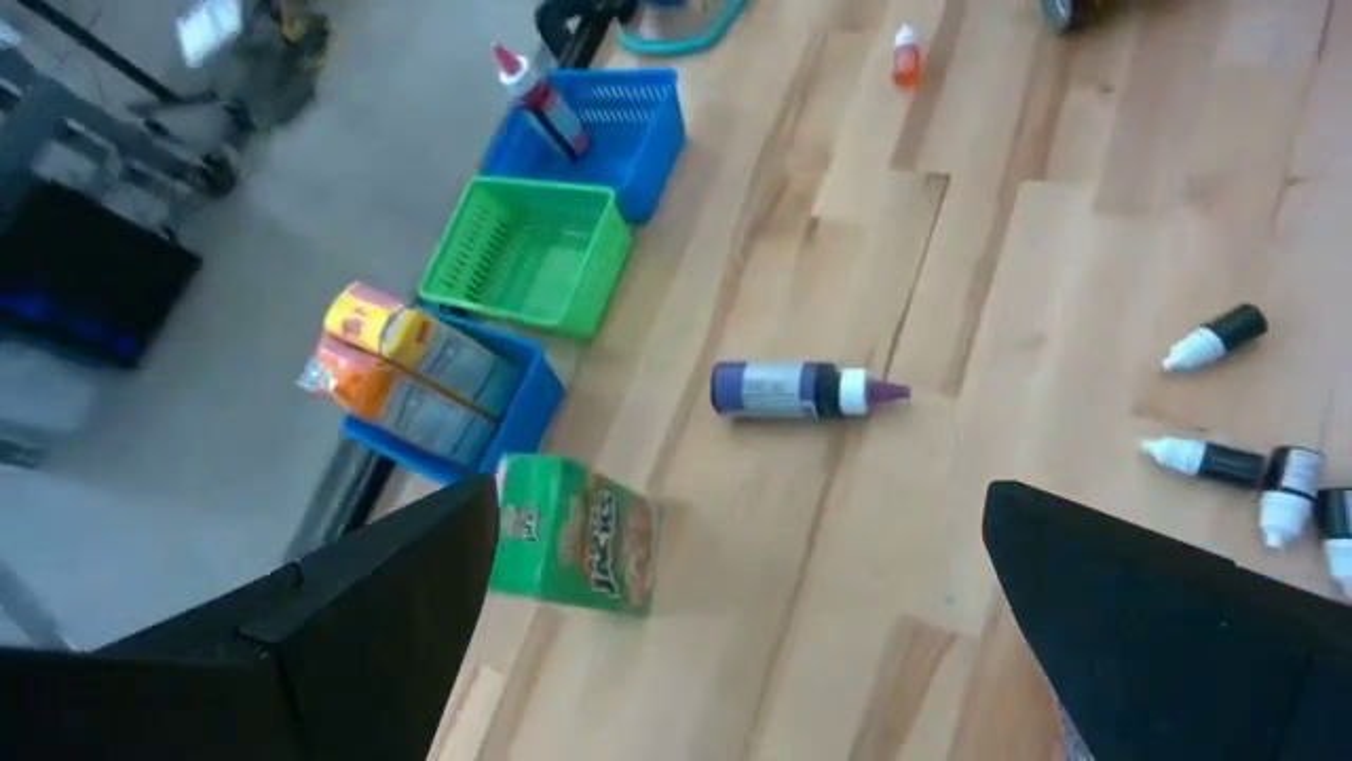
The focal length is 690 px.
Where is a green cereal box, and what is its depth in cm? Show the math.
Location: (579, 525)
Opposite edges: (563, 603), (584, 465)
Apparent size = sqrt((584 - 563)**2 + (603 - 465)**2) = 140 px
Actual size ~ 7.2 cm
Depth = focal length * actual size / apparent size = 690 * 7.2 / 140 = 35.5 cm
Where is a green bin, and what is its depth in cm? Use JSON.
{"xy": [533, 252], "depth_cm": 58.4}
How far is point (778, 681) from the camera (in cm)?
38.7
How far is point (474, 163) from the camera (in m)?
2.01
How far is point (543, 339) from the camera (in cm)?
54.9
